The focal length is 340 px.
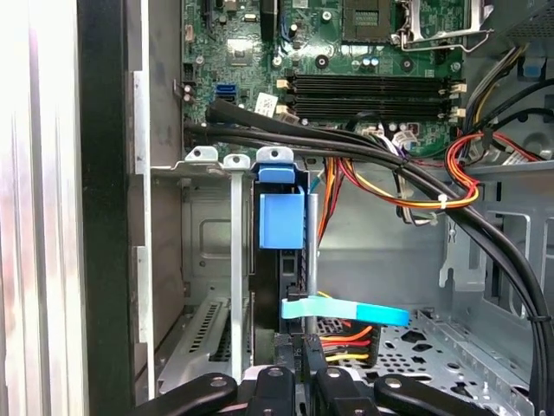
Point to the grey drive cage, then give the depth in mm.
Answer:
[203, 225], 317 mm

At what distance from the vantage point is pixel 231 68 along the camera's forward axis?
29.5 cm

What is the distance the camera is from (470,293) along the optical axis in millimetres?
289

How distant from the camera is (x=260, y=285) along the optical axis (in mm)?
170

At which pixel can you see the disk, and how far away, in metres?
(281, 222), 0.164 metres

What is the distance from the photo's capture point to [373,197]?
32.5 centimetres

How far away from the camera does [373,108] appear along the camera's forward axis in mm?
294

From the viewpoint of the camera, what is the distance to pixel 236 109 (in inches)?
9.20

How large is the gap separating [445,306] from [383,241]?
8.6cm

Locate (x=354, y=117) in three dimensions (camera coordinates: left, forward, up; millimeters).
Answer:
(-64, 284, 78)

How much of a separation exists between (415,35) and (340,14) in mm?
67

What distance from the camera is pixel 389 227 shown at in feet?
1.071

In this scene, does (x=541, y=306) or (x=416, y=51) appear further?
(x=416, y=51)

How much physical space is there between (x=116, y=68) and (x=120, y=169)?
0.136ft

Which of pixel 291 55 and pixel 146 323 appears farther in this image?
pixel 291 55

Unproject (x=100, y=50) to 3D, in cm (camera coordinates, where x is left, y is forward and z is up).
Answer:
(7.3, 14.0, 6.6)

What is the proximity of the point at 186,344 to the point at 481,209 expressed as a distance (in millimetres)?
247

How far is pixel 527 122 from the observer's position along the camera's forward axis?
31.5 centimetres

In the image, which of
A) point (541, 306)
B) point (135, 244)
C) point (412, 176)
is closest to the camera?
point (135, 244)
